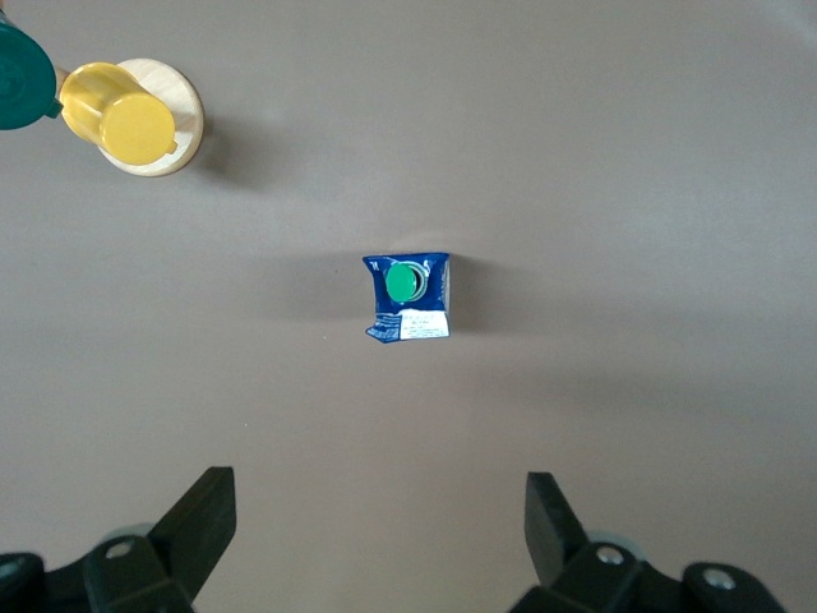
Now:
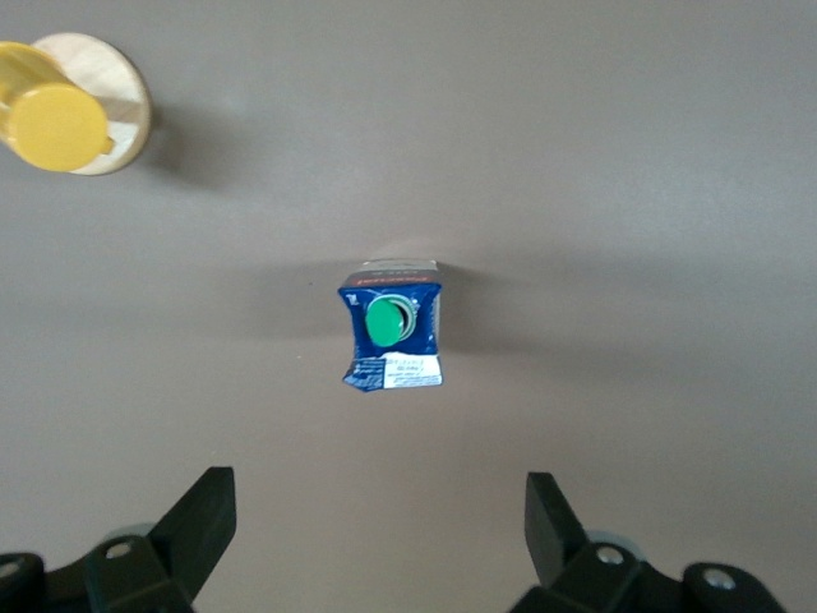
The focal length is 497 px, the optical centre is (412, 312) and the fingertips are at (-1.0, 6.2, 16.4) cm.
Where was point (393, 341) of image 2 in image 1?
[408, 297]
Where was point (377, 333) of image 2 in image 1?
[394, 291]
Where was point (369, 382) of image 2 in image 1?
[388, 334]
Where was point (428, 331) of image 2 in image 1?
[437, 291]
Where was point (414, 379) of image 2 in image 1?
[425, 332]
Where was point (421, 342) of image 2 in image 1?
[432, 301]
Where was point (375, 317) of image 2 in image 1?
[394, 277]
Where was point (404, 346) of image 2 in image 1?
[417, 305]
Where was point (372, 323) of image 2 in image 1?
[390, 283]
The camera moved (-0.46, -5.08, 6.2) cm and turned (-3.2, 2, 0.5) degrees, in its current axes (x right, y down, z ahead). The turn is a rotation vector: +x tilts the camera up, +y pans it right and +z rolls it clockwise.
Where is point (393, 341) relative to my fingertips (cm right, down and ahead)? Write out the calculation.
In image 1: (408, 297)
Lens distortion: small
With the camera's turn undone = (408, 297) rotated by (3.2, -2, -0.5) degrees = (390, 269)
Parallax in y = 269 - 341 = -72 px
Pixels from centre = 269 - 312 = -43 px
Depth = (focal length × move down - pixels from centre × move ahead) / parallax = (497 × (-5.08) - (-43) × 6.2) / (-72) = (-2524.76 - (-266.6)) / (-72) = -2258.16 / (-72) = 31.4 cm
Right of the camera = (x - centre x) × depth / focal length = (393 - 412) × 31.4 / 497 = -1.2 cm
Down from the camera = (y - centre y) × depth / focal length = (341 - 312) × 31.4 / 497 = 1.8 cm
From the fingertips = (right, down, depth) - fingertips = (-1.2, 1.8, 31.4) - (-1.0, 6.2, 16.4) = (-0.2, -4.4, 15.0) cm
Would the fingertips close on that exact spot? no
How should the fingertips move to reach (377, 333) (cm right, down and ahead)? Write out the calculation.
In image 1: (394, 291)
Lens distortion: small
With the camera's turn undone = (394, 291) rotated by (3.2, -2, -0.5) degrees = (376, 263)
Parallax in y = 263 - 333 = -70 px
Pixels from centre = 263 - 312 = -49 px
Depth = (focal length × move down - pixels from centre × move ahead) / parallax = (497 × (-5.08) - (-49) × 6.2) / (-70) = (-2524.76 - (-303.8)) / (-70) = -2220.96 / (-70) = 31.7 cm
Right of the camera = (x - centre x) × depth / focal length = (377 - 412) × 31.7 / 497 = -2.2 cm
Down from the camera = (y - centre y) × depth / focal length = (333 - 312) × 31.7 / 497 = 1.3 cm
From the fingertips = (right, down, depth) - fingertips = (-2.2, 1.3, 31.7) - (-1.0, 6.2, 16.4) = (-1.2, -4.9, 15.3) cm
Would the fingertips close on that exact spot? no
